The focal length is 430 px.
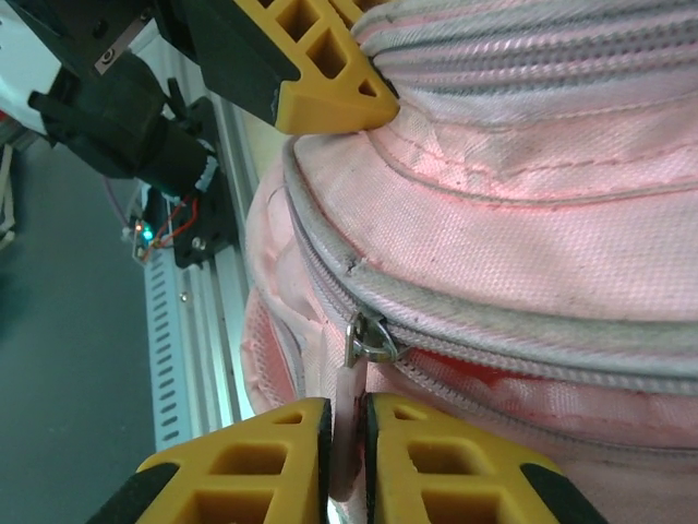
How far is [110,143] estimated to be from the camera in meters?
0.330

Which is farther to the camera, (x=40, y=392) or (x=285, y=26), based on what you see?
(x=40, y=392)

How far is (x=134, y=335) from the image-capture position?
414 millimetres

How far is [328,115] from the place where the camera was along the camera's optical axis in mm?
127

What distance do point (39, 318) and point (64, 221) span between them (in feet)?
0.426

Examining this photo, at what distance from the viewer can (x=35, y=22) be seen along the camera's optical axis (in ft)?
0.391

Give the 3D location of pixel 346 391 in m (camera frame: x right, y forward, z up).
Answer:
(0.000, 0.083, -0.026)

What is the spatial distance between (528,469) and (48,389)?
1.732ft

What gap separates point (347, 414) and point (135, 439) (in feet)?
1.185

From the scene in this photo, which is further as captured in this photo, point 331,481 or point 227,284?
point 227,284

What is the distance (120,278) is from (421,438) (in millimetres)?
460

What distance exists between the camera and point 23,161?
68.1 cm

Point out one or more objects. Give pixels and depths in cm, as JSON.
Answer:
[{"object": "metal slider", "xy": [371, 335], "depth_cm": 9.2}]

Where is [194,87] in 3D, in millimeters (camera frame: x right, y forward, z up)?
(-181, 510, 204)

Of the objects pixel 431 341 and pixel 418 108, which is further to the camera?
pixel 418 108

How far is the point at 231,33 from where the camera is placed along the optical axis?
10.9 cm

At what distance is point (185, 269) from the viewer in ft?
1.347

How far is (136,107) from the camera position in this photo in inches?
13.30
